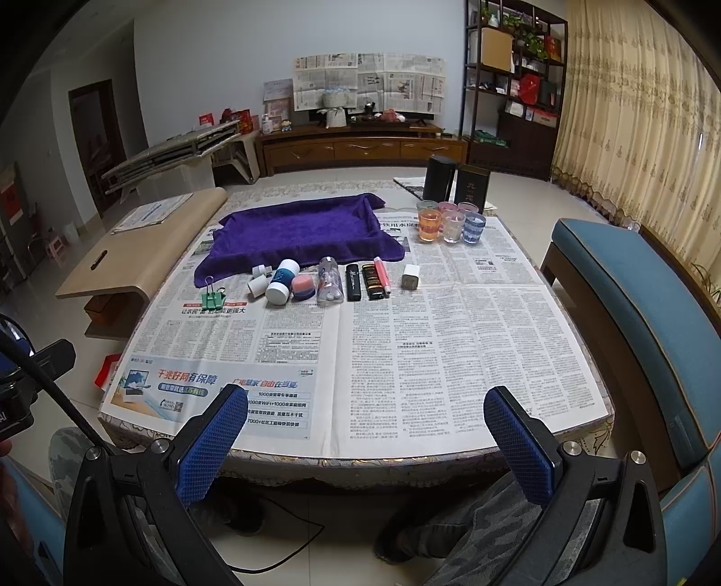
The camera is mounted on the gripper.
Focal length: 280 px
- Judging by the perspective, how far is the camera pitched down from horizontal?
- 42°.
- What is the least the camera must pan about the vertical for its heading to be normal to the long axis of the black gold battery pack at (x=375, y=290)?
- 79°.
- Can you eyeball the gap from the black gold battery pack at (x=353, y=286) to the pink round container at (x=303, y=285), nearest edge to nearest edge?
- 2.0 inches.
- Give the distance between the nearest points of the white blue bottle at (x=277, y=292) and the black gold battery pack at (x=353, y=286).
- 3.1 inches.
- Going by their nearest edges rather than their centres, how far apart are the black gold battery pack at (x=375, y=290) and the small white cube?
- 1.4 inches.
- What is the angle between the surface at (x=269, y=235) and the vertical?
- 90°.
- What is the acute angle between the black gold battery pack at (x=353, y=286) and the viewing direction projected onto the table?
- 4°.
